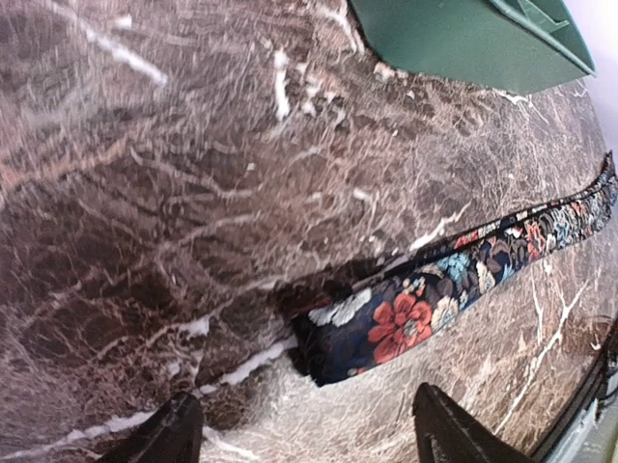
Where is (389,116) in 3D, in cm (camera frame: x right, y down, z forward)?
(5.0, -6.5, 17.3)

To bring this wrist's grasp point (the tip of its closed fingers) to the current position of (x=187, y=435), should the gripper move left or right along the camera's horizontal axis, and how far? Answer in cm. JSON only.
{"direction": "left", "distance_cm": 3.1}

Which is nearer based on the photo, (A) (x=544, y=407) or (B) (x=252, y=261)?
(B) (x=252, y=261)

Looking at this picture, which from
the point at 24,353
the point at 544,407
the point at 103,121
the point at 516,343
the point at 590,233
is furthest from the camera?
the point at 590,233

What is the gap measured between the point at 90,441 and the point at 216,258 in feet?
0.303

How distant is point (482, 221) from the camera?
19.9cm

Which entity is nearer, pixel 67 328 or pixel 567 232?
pixel 67 328

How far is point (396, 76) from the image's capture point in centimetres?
18.1

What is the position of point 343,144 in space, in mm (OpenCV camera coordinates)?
(21, -43, 157)

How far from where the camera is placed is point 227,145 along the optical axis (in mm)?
132

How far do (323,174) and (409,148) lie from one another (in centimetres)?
6.2

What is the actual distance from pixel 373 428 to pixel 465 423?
0.317ft

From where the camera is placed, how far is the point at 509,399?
7.82 inches

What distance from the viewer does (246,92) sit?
13.9cm

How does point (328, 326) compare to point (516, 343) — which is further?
point (516, 343)

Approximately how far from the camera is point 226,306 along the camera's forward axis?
12.4 cm

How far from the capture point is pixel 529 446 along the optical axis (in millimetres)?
214

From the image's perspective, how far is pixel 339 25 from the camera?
168 mm

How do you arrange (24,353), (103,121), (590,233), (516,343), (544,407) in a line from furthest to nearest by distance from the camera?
1. (590,233)
2. (544,407)
3. (516,343)
4. (103,121)
5. (24,353)

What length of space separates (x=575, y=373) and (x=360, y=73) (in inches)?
15.32

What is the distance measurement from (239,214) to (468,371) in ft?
0.553

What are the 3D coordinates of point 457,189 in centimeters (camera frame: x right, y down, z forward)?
(9.8, -2.7, 19.0)

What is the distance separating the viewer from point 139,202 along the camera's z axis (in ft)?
0.377

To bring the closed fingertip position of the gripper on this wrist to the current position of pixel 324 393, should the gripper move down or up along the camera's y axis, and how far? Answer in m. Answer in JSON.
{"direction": "down", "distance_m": 0.018}

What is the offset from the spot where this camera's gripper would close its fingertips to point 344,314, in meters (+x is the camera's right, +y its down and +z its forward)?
(0.014, -0.023, 0.030)

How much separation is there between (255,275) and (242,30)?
118 mm

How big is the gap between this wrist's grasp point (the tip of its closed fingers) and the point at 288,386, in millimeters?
40
